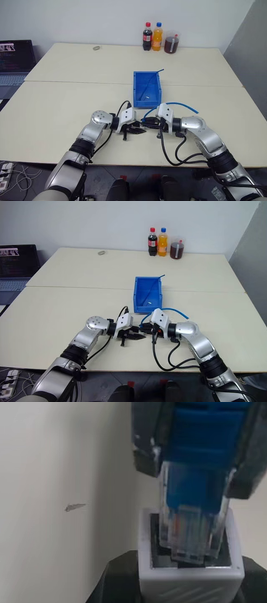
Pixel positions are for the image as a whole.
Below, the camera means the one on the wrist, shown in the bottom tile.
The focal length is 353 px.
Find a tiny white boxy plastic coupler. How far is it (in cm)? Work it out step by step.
Pixel: (190, 582)
Edges: (139, 574), (244, 574)
Apparent size = 244 - 139 = 105 px
Actual size ~ 2.0 cm
Depth = focal length * actual size / apparent size = 353 * 2.0 / 105 = 6.7 cm
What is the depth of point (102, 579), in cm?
7.4
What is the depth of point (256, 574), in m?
0.074
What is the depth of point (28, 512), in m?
0.117
